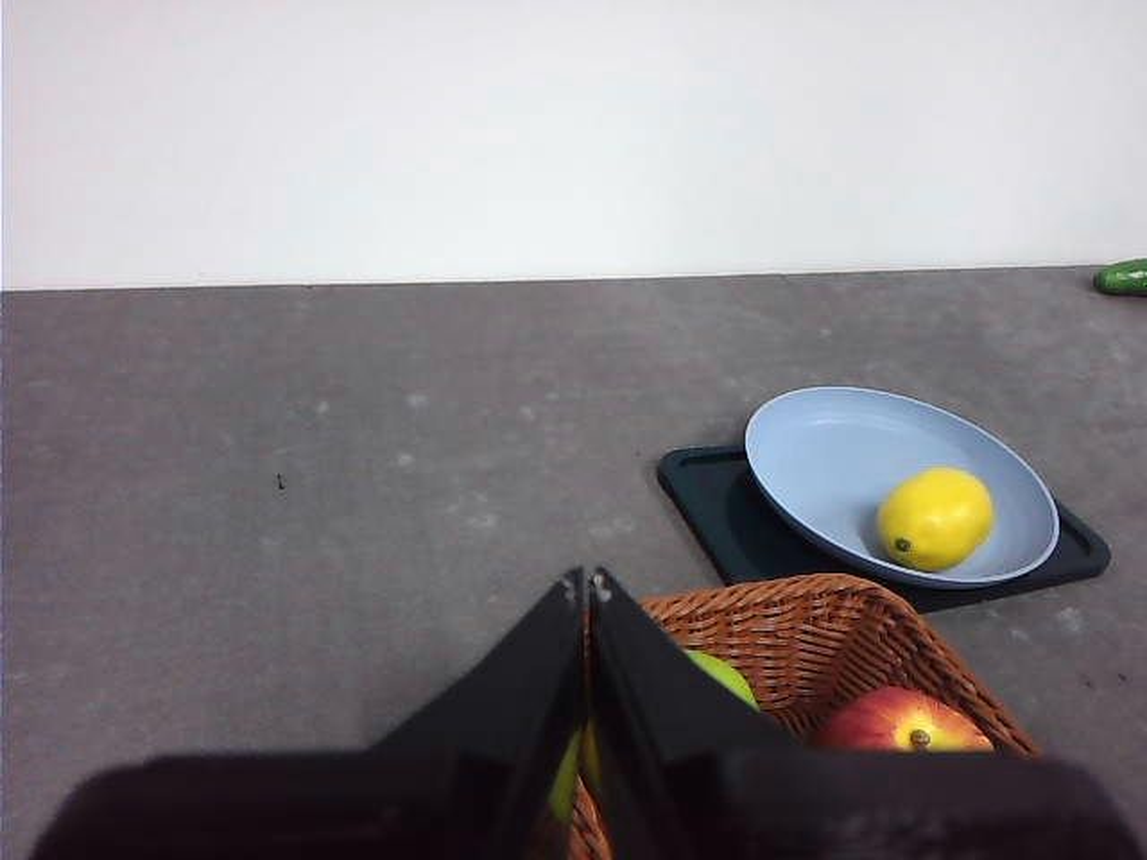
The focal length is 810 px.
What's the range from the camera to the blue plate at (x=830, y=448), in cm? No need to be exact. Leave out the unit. 60
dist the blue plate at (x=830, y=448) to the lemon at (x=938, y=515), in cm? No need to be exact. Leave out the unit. 13
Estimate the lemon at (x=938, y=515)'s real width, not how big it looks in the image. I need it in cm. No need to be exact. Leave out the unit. 7
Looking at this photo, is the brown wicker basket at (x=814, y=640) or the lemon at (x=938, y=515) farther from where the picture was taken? lemon
